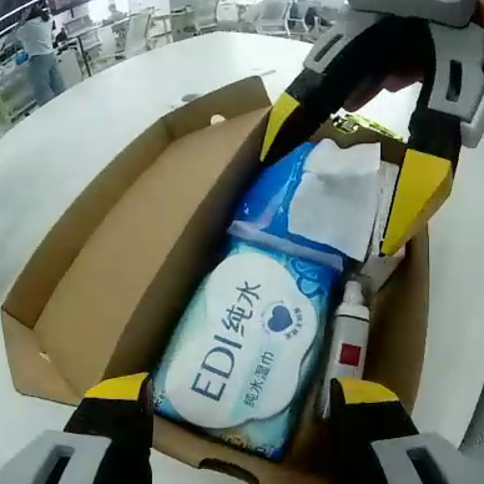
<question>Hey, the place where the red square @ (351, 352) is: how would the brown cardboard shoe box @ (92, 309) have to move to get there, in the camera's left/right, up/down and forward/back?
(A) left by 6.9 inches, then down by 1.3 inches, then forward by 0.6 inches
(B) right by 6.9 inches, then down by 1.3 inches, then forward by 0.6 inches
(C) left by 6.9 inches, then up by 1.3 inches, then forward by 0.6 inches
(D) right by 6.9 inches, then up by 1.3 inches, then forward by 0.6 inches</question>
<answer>(B) right by 6.9 inches, then down by 1.3 inches, then forward by 0.6 inches</answer>
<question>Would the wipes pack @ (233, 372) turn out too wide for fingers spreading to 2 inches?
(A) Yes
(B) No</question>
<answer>(A) Yes</answer>
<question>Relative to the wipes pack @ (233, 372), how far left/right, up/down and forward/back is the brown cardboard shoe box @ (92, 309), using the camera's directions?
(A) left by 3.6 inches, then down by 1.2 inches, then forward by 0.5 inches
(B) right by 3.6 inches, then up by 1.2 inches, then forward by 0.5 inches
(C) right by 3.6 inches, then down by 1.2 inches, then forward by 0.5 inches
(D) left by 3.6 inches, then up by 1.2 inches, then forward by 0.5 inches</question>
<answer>(D) left by 3.6 inches, then up by 1.2 inches, then forward by 0.5 inches</answer>
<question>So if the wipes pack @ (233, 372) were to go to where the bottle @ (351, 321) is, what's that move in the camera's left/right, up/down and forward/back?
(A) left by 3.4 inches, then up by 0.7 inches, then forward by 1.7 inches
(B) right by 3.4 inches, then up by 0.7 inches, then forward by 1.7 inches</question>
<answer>(B) right by 3.4 inches, then up by 0.7 inches, then forward by 1.7 inches</answer>
